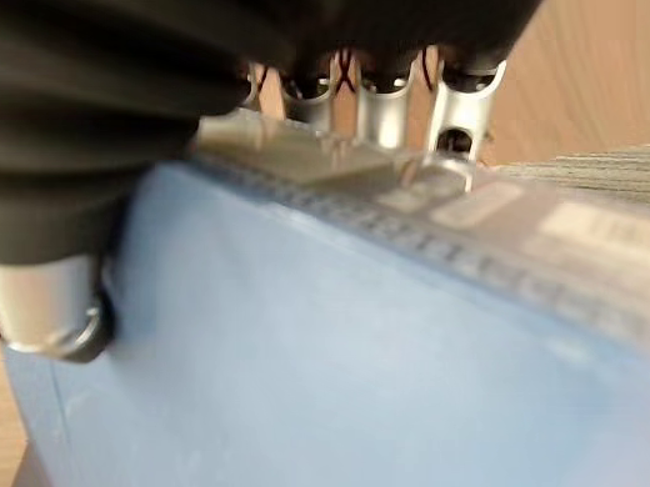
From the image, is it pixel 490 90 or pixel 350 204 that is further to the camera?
pixel 490 90

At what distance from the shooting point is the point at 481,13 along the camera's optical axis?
0.07 metres

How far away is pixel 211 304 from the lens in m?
0.07

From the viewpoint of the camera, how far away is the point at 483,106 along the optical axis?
117mm

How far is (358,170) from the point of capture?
0.08m

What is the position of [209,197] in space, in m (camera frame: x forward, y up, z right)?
(0.067, 0.008, -0.020)

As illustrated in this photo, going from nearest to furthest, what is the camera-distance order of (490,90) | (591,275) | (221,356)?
(591,275) → (221,356) → (490,90)

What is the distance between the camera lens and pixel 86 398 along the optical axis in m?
0.11

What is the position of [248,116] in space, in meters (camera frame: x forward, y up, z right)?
(0.107, 0.033, -0.021)

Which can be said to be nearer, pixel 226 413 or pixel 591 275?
pixel 591 275

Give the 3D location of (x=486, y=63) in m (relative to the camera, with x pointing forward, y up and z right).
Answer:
(0.096, 0.040, 0.036)

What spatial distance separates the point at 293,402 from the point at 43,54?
5.9cm

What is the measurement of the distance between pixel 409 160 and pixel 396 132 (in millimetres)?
52

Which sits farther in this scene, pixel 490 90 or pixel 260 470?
pixel 490 90

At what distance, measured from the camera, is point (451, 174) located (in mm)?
80

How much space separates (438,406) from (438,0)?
0.06 meters

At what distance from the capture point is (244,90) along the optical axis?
0.222ft

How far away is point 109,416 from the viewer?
10.2cm

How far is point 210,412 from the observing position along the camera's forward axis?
0.08 m

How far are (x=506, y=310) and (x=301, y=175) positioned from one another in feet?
0.13

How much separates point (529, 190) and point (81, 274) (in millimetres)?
87

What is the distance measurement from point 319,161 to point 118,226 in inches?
1.75

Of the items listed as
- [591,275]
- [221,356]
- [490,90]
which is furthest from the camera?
[490,90]
